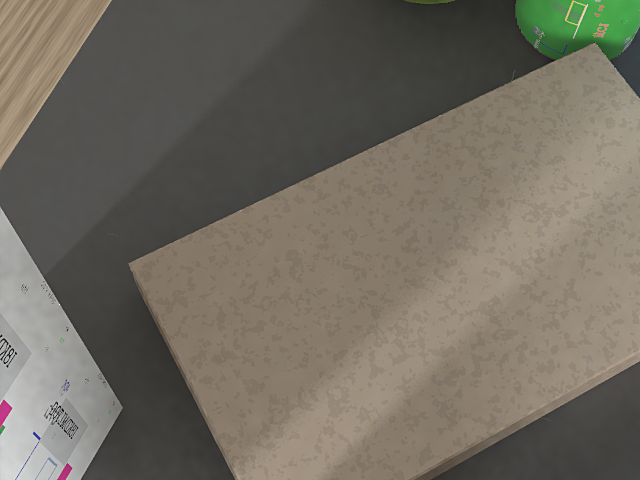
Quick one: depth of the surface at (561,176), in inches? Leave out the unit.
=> 14.8
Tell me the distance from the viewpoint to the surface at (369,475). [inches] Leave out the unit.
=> 12.9
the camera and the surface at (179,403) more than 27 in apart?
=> No
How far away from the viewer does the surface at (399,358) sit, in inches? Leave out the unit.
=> 13.6
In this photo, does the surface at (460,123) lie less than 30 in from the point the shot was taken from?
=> Yes
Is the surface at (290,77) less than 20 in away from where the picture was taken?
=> Yes
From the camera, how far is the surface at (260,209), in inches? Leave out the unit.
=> 14.4
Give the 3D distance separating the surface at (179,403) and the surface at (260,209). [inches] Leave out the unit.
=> 3.0
